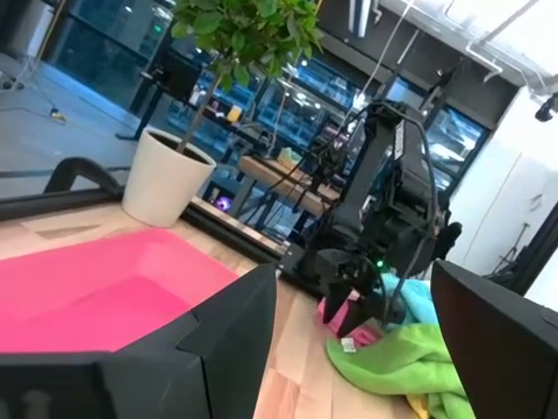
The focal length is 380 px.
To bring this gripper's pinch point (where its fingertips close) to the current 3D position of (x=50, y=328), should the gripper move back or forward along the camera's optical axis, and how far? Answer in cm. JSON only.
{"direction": "forward", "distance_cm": 25.0}

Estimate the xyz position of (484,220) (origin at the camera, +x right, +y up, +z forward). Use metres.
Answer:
(2.521, -0.134, 4.381)

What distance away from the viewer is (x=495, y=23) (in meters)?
3.606

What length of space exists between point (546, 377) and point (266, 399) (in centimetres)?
39.6

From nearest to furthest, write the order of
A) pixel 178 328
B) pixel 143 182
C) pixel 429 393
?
1. pixel 178 328
2. pixel 429 393
3. pixel 143 182

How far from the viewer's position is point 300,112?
4.627 metres

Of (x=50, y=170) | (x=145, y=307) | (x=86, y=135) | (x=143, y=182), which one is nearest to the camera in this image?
(x=145, y=307)

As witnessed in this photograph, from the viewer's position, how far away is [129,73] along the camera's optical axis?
16.249ft

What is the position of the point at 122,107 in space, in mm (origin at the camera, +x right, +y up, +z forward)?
(-1980, 1301, 5034)

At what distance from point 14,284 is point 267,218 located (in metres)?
3.188

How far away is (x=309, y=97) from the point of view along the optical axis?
466.0cm

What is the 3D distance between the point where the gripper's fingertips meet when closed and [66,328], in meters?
0.349

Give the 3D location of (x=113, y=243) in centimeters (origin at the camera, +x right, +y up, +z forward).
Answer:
(-18.4, -3.8, 44.1)

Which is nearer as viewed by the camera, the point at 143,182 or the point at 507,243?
the point at 143,182

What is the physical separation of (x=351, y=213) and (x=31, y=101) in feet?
14.100

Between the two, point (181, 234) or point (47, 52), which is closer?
point (181, 234)

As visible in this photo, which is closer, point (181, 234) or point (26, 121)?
point (181, 234)

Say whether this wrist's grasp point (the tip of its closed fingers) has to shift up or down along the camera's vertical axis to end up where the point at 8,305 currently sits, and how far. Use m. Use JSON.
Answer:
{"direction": "down", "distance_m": 0.066}

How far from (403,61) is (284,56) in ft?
14.686

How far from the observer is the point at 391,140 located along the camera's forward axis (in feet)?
2.391

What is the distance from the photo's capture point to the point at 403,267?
1.634ft

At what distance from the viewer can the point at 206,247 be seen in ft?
2.323

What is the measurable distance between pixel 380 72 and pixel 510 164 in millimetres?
1937

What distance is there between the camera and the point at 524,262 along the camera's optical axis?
0.673m

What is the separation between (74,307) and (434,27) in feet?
16.070

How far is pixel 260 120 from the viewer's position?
4.530 meters

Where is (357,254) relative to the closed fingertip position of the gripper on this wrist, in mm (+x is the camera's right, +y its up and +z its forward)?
(97, -47, 448)
